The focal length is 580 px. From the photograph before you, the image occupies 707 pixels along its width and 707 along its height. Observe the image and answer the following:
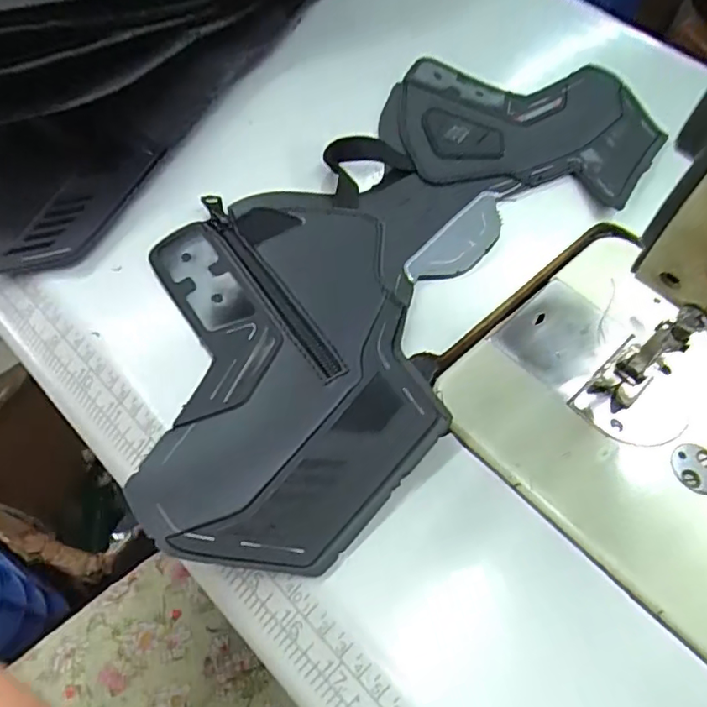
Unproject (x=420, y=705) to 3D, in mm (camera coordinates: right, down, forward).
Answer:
(25, 132, 216)

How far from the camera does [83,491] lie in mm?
856

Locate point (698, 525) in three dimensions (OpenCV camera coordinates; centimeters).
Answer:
(15.3, 7.6, 26.0)

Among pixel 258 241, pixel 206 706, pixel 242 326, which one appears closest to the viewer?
pixel 242 326

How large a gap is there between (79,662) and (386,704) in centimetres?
23.6

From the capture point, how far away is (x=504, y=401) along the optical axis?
0.917ft

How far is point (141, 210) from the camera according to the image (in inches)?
12.76

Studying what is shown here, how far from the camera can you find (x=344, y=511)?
0.245 meters

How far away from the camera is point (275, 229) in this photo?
0.326 meters

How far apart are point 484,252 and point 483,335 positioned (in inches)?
2.21

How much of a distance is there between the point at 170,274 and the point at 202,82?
0.152 metres

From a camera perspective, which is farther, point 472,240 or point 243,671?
point 243,671

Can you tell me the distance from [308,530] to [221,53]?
0.313 m

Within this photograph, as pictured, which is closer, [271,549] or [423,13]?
[271,549]

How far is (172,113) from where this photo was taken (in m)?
0.358

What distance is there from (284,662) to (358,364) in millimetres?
133

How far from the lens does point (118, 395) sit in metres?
0.273

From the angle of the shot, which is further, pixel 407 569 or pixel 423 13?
pixel 423 13

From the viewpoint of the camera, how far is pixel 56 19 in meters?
0.317

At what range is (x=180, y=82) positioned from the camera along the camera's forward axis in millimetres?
363

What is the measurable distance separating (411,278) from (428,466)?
0.107m

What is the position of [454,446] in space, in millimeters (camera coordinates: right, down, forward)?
(47, 43, 271)

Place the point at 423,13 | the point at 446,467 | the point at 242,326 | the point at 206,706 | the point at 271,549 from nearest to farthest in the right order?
1. the point at 271,549
2. the point at 446,467
3. the point at 242,326
4. the point at 206,706
5. the point at 423,13
